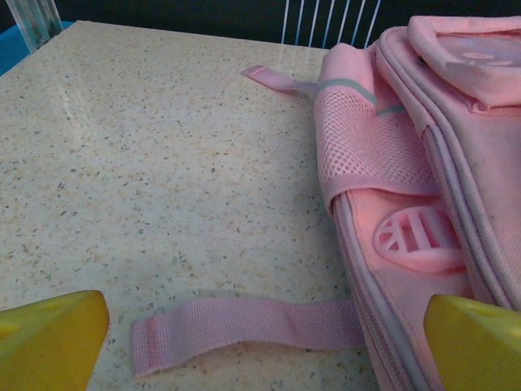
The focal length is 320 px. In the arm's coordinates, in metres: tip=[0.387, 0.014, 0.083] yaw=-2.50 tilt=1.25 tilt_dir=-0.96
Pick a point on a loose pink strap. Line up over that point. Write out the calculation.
Loose pink strap: at (244, 326)
Going straight down, the gripper lands at: (249, 380)
Error right in the image ≈ -0.004 m
Error up in the image ≈ 0.024 m
Image right, in the arm's axes = (cos(yaw), sin(yaw)) = (cos(-2.50), sin(-2.50)) = (-0.801, -0.598)
Image up, in the arm's axes = (-sin(yaw), cos(yaw)) = (0.598, -0.801)
Move = error right · image right + error up · image up = -0.004 · (-0.801, -0.598) + 0.024 · (0.598, -0.801) = (0.018, -0.017) m
Target = tip + move = (0.387, 0.014) + (0.018, -0.017) = (0.405, -0.003) m
Distance to move = √(0.018² + (-0.017)²) = 0.025 m
Lined up before moving (within 0.02 m)? 0.025 ≥ 0.02, so no
